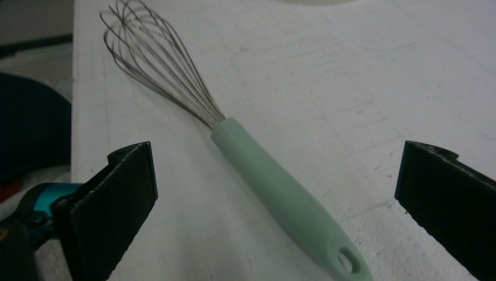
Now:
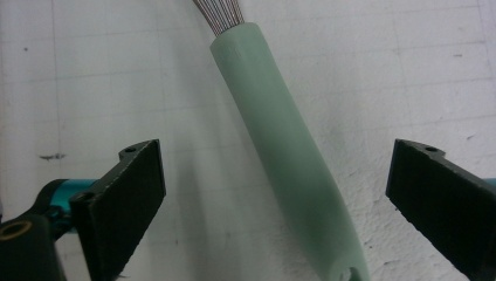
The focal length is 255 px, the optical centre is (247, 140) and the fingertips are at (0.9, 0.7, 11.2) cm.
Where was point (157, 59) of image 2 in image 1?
[177, 156]
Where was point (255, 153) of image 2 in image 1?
[254, 197]
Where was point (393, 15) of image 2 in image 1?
[313, 101]
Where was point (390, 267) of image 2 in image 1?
[381, 255]
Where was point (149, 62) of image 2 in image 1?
[172, 159]
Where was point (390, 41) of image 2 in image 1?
[316, 114]
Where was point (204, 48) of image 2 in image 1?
[205, 143]
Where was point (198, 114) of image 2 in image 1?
[210, 181]
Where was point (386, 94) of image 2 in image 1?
[327, 141]
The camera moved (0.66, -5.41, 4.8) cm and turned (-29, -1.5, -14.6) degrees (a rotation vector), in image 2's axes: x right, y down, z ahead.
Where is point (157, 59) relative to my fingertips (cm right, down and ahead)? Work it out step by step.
Same point in image 1: (177, 156)
Lens distortion: small
With the camera's turn undone = (177, 156) rotated by (29, 1.5, 14.6) degrees = (192, 0)
Disparity in y = 0 - 59 = -59 px
Pixels from centre = 0 - 140 = -140 px
Depth = (focal length × move down - pixels from centre × move ahead) / disparity = (255 × (-5.41) - (-140) × 4.8) / (-59) = (-1379.55 - (-672)) / (-59) = -707.55 / (-59) = 12.0 cm
Right of the camera = (x - centre x) × depth / focal length = (157 - 247) × 12.0 / 255 = -4.2 cm
Down from the camera = (y - centre y) × depth / focal length = (59 - 140) × 12.0 / 255 = -3.8 cm
From the fingertips = (right, down, depth) - fingertips = (-4.2, -3.8, 12.0) - (0.9, 0.7, 11.2) = (-5.1, -4.5, 0.8) cm
Would the fingertips close on that exact spot? no
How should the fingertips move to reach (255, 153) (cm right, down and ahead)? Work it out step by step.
Same point in image 1: (254, 197)
Lens distortion: small
With the camera's turn undone = (254, 197) rotated by (29, 1.5, 14.6) degrees = (263, 67)
Disparity in y = 67 - 153 = -86 px
Pixels from centre = 67 - 140 = -73 px
Depth = (focal length × move down - pixels from centre × move ahead) / disparity = (255 × (-5.41) - (-73) × 4.8) / (-86) = (-1379.55 - (-350.4)) / (-86) = -1029.15 / (-86) = 12.0 cm
Right of the camera = (x - centre x) × depth / focal length = (255 - 247) × 12.0 / 255 = 0.4 cm
Down from the camera = (y - centre y) × depth / focal length = (153 - 140) × 12.0 / 255 = 0.6 cm
From the fingertips = (right, down, depth) - fingertips = (0.4, 0.6, 12.0) - (0.9, 0.7, 11.2) = (-0.5, -0.1, 0.8) cm
Would the fingertips close on that exact spot? maybe
